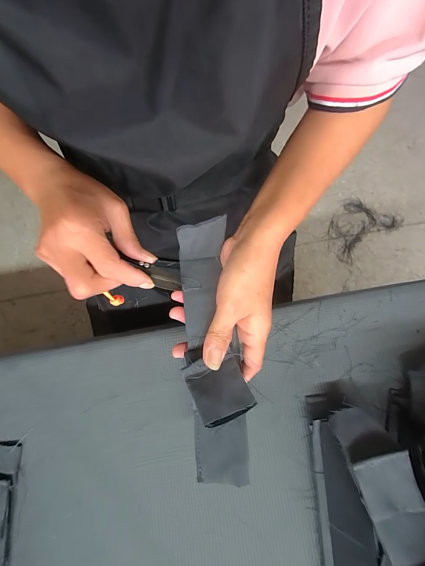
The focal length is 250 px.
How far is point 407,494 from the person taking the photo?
20.7 cm

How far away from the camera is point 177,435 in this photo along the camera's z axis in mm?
278

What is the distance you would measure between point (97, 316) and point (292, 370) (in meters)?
0.368

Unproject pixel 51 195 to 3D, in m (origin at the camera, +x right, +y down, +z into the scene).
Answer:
(-0.127, -0.069, 0.199)

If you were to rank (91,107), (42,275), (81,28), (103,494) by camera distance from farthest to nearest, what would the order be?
(42,275), (103,494), (91,107), (81,28)

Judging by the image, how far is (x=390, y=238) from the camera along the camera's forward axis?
1244 mm

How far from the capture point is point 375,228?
124.5 cm

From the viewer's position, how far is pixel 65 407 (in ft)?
0.950

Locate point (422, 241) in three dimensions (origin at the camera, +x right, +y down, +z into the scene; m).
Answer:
(1.028, -0.203, 1.243)

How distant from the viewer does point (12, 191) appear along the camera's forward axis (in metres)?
1.271

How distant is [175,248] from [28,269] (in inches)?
49.03

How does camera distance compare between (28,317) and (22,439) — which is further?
(28,317)

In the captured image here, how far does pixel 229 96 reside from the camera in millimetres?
162

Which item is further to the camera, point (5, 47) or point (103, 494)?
point (103, 494)

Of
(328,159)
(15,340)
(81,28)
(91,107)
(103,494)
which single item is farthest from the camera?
(15,340)

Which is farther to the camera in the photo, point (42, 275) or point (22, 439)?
point (42, 275)

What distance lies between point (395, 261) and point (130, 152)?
137.1 centimetres

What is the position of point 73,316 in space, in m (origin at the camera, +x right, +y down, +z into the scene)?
(-0.633, 0.153, 1.151)

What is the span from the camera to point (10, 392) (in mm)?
294

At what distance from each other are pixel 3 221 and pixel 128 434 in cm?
141.4

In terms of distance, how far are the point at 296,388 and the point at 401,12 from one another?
32.0cm

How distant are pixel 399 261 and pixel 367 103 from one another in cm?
123.5

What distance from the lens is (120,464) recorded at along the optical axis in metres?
0.280
